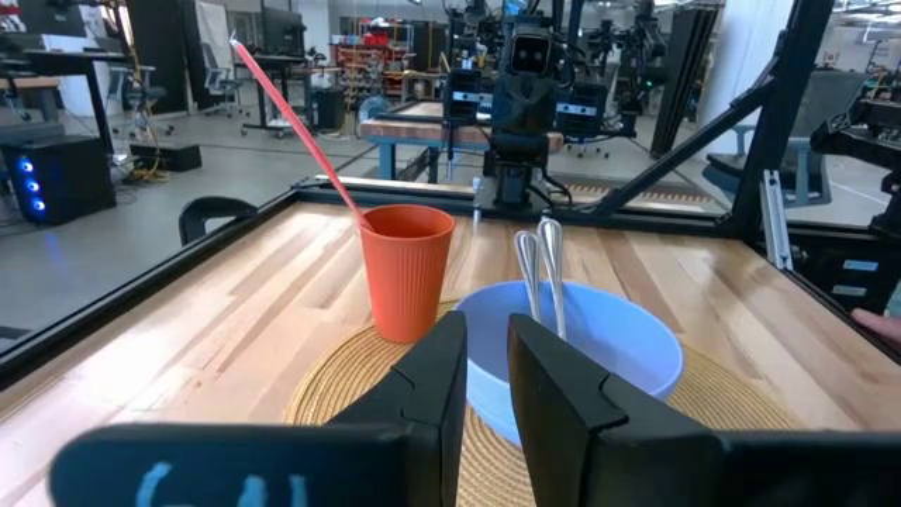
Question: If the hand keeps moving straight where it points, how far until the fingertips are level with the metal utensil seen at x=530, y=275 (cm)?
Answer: The forward distance from the fingertips along the approach axis to the metal utensil seen at x=530, y=275 is 25.6 cm.

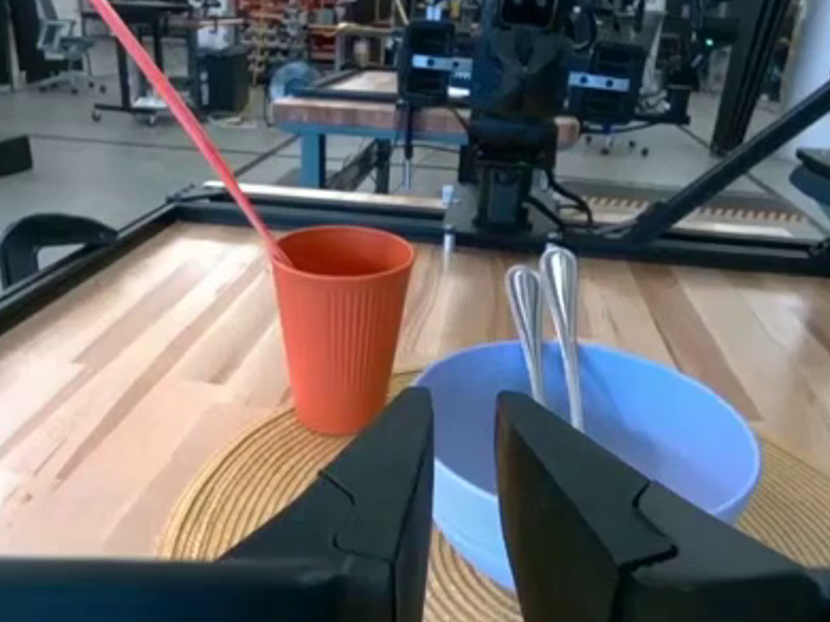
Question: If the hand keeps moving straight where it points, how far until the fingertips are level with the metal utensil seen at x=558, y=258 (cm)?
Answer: The forward distance from the fingertips along the approach axis to the metal utensil seen at x=558, y=258 is 29.3 cm.

